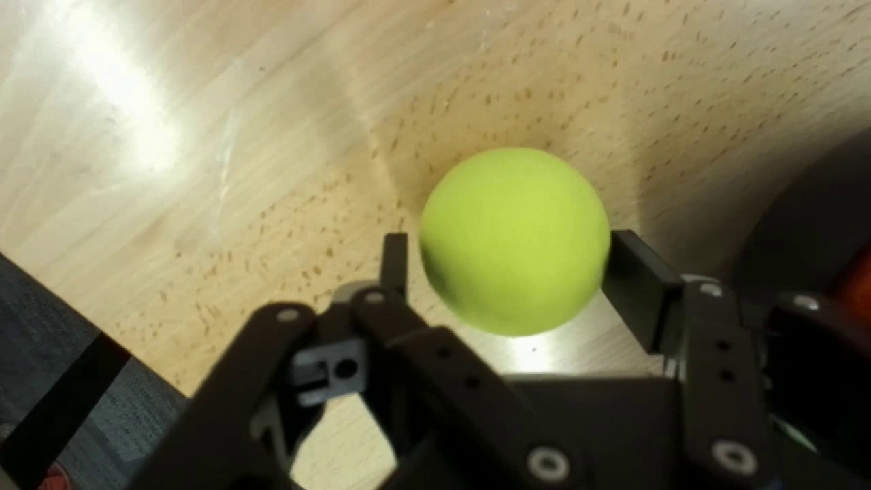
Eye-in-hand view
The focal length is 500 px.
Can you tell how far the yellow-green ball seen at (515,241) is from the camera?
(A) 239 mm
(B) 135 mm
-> B
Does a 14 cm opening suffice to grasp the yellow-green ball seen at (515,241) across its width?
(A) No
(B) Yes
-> B
